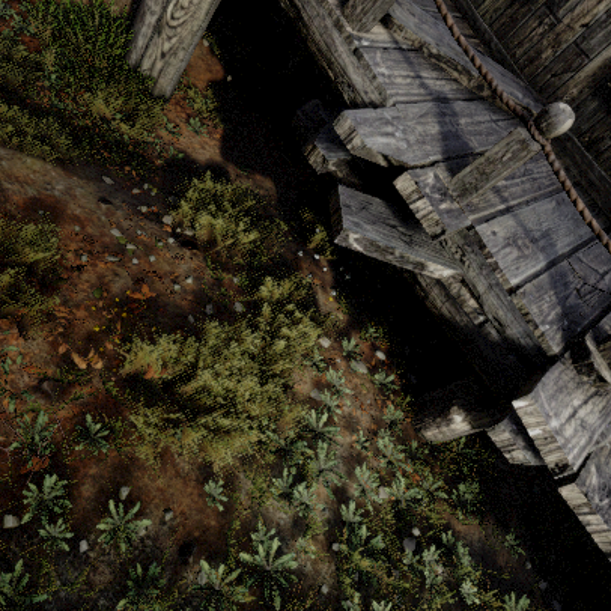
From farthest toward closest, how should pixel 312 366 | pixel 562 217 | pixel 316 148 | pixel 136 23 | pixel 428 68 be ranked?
pixel 136 23, pixel 562 217, pixel 428 68, pixel 312 366, pixel 316 148

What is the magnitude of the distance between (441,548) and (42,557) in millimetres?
2961

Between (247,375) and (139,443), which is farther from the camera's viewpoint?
(247,375)

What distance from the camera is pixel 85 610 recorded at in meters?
2.22

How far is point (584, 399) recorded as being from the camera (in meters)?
3.38

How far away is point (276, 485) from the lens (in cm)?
325

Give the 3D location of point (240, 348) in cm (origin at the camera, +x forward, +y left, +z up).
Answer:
(354, 50, -32)

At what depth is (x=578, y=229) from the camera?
4.62 meters

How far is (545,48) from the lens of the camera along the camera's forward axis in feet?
16.6

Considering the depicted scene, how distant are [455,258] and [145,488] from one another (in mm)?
2637

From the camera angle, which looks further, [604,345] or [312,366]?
[312,366]

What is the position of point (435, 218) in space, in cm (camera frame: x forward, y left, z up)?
(331, -82, 56)

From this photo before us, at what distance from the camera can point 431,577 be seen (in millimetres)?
3609

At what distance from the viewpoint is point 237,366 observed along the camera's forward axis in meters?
3.22

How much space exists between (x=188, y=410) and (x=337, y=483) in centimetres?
127

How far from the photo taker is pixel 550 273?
12.9 ft

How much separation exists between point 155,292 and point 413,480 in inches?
101

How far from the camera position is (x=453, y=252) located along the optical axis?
12.1 ft

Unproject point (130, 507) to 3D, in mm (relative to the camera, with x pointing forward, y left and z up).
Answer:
(2580, 995, -1144)

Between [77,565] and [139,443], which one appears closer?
[77,565]

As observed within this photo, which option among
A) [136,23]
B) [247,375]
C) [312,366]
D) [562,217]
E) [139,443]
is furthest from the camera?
[136,23]

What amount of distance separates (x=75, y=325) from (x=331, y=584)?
236 centimetres

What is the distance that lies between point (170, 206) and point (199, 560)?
2957mm
